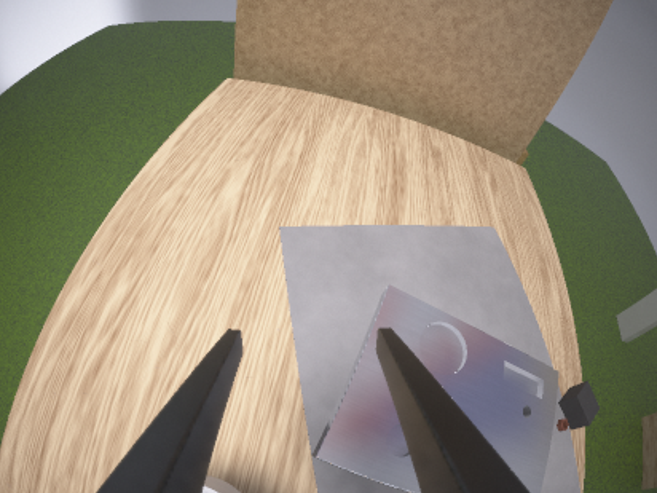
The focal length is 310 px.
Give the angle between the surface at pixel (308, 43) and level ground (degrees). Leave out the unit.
90
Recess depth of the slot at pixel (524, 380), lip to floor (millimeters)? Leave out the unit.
9
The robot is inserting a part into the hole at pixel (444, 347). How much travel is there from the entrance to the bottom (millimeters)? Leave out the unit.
6
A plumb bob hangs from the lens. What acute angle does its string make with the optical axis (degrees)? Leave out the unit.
38
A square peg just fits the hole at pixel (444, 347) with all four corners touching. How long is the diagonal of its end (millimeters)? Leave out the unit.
48
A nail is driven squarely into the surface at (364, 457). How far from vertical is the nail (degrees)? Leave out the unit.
0
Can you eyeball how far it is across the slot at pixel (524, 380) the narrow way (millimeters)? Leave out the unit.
20
